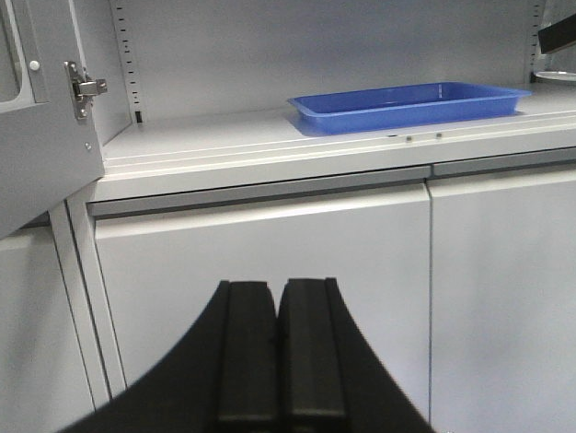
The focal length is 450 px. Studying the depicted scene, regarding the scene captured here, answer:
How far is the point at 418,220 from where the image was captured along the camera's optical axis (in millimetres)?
606

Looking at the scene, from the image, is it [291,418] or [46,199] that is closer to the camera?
[291,418]

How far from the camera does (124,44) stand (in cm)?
89.3

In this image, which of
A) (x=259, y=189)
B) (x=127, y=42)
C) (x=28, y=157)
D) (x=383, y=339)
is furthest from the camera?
(x=127, y=42)

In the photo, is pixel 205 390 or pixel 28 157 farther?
pixel 28 157

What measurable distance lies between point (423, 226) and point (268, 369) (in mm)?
559

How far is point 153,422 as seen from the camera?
6.6 cm

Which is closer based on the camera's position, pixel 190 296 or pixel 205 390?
pixel 205 390

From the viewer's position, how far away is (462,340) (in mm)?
675

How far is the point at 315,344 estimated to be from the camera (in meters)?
0.087

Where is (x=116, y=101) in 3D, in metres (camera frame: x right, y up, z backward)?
(-0.315, 0.210, -0.821)

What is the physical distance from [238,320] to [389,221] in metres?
0.525

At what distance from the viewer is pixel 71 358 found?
59.8 centimetres

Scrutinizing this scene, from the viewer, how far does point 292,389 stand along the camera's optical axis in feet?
0.249

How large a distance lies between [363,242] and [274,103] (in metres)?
0.486

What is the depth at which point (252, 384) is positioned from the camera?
78 millimetres

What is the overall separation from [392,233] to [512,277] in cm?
19.1

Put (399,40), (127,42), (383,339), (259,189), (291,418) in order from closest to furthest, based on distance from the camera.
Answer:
1. (291,418)
2. (259,189)
3. (383,339)
4. (127,42)
5. (399,40)

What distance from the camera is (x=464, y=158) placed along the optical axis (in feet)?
1.950

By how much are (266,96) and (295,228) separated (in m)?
0.478

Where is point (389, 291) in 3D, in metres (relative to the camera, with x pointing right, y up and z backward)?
(0.139, -0.102, -0.632)

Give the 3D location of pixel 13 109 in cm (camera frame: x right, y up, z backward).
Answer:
(-23.3, 9.1, -37.9)

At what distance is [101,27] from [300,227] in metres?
0.518
